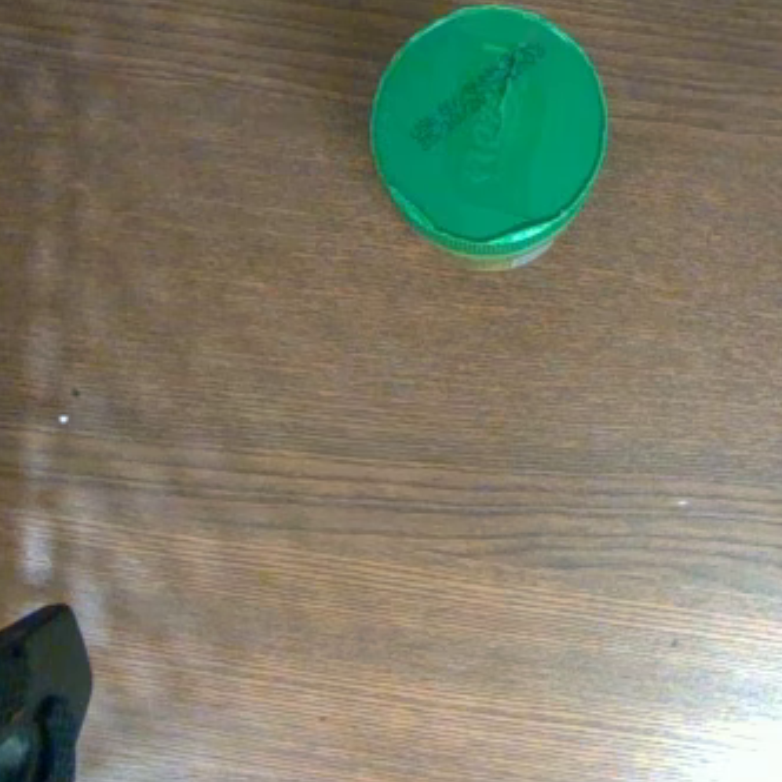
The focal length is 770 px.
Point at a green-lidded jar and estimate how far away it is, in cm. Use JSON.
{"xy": [491, 130], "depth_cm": 21.0}
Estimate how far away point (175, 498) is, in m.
0.307
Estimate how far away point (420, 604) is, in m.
0.305
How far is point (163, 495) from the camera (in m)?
0.307
